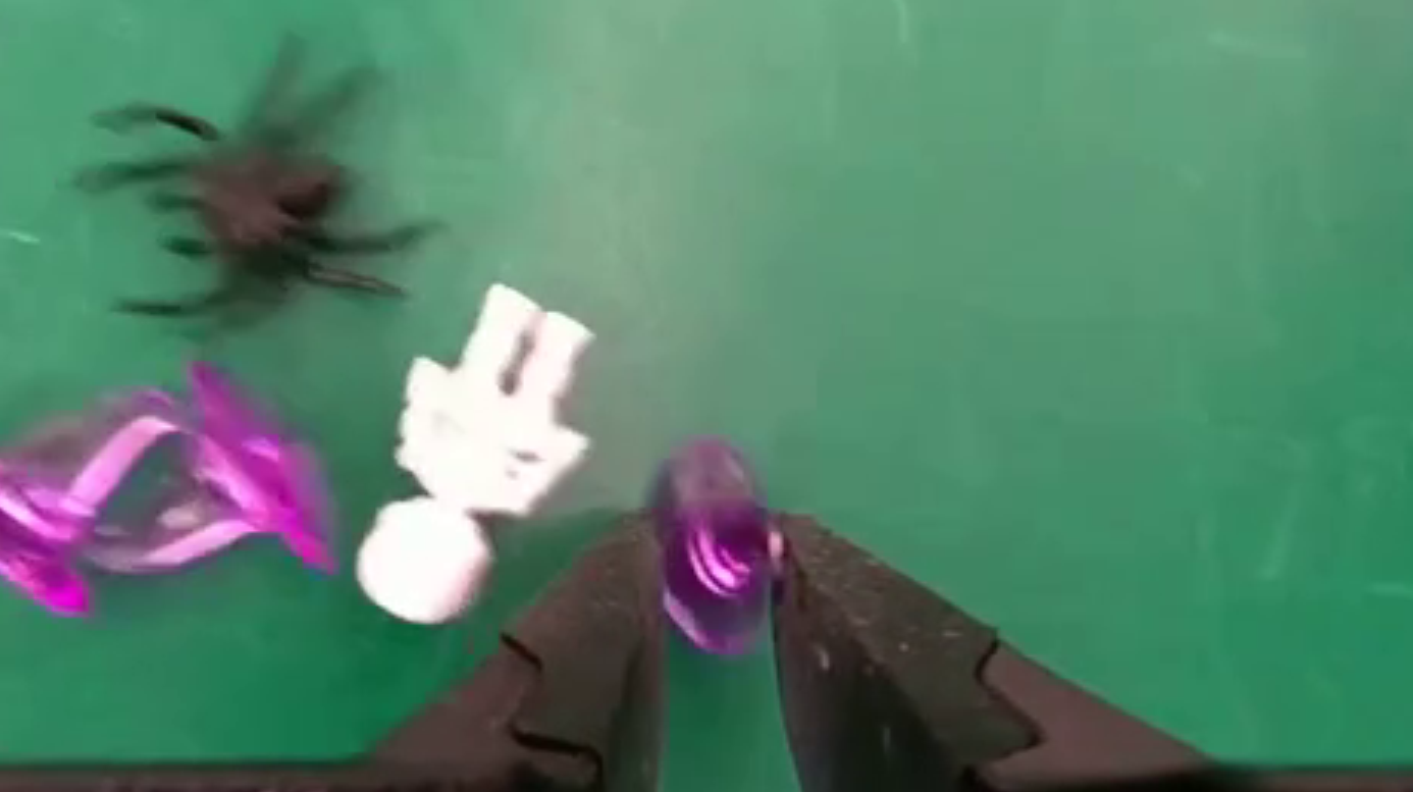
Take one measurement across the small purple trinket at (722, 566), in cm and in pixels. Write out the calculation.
Physical span ≈ 2.5 cm
Edges: (703, 440), (735, 652)
Apparent span = √((735 - 703)² + (652 - 440)²) = 214 px
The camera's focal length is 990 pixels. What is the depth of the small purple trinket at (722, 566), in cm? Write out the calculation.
Depth = focal length · physical span / apparent span = 990 · 2.5 / 214 = 11.6 cm
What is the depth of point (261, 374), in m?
0.105
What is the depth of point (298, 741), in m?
0.103
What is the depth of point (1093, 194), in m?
0.135
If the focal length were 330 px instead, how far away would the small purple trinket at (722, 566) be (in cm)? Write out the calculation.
Depth = focal length · physical span / apparent span = 330 · 2.5 / 214 = 3.9 cm
